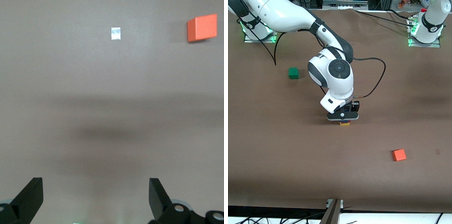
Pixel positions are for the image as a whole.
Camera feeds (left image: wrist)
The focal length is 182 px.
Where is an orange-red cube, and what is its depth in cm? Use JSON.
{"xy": [202, 28], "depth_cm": 42.0}
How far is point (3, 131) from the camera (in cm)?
55.9
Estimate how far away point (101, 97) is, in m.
0.519
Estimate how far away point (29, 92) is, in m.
0.522
